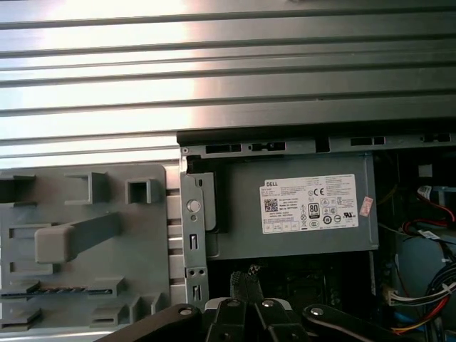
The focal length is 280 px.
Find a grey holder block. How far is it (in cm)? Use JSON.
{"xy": [59, 244], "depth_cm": 23.1}
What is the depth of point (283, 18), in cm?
38.8
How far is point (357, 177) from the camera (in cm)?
22.6
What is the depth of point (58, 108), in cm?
38.0
